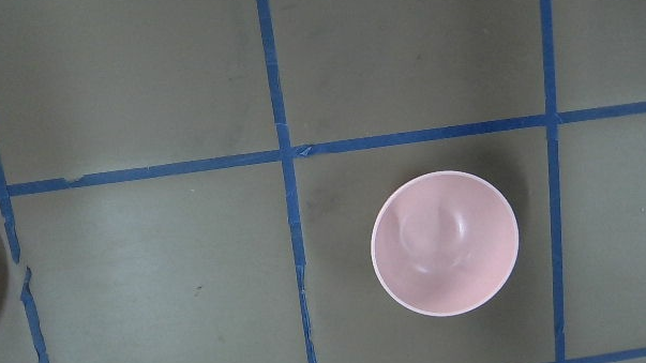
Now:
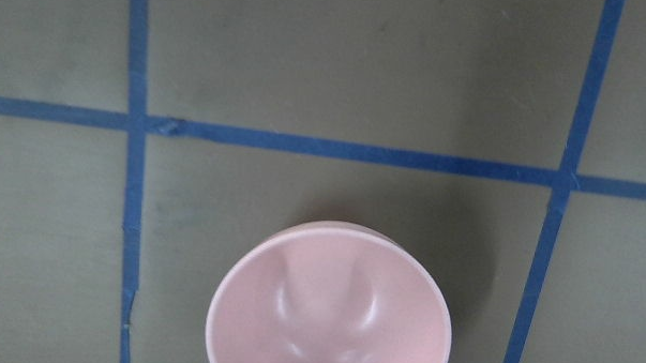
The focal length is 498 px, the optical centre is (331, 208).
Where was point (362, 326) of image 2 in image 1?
[456, 242]
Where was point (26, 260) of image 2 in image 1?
[229, 264]
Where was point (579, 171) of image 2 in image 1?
[558, 111]
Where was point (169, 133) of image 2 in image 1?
[307, 154]
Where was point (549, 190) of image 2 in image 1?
[544, 128]
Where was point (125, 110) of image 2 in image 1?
[278, 147]
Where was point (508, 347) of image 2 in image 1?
[551, 237]
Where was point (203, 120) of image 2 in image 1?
[325, 141]
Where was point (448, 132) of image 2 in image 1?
[473, 108]
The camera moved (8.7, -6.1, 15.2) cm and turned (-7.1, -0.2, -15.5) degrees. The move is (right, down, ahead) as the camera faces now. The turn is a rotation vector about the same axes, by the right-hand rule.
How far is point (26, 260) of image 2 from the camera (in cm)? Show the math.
In image 1: (229, 264)
Lens distortion: small
Corrected for the turn = (229, 264) rotated by (7.1, 0.2, 15.5) degrees = (228, 174)
Disparity in x = 228 − 26 = 202 px
Pixels from centre = 228 − 331 = -103 px
Depth = (focal length × move right − pixels from centre × move ahead) / disparity = (498 × 8.7 − (-103) × 15.2) / 202 = (4332.6 − (-1565.6)) / 202 = 5898.2 / 202 = 29.2 cm
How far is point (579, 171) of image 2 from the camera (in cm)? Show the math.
In image 1: (558, 111)
Lens distortion: small
Corrected for the turn = (558, 111) rotated by (7.1, 0.2, 15.5) degrees = (592, 113)
Disparity in y = 113 − 171 = -58 px
Pixels from centre = 113 − 208 = -95 px
Depth = (focal length × move down − pixels from centre × move ahead) / disparity = (498 × (-6.1) − (-95) × 15.2) / (-58) = (-3037.8 − (-1444)) / (-58) = -1593.8 / (-58) = 27.5 cm
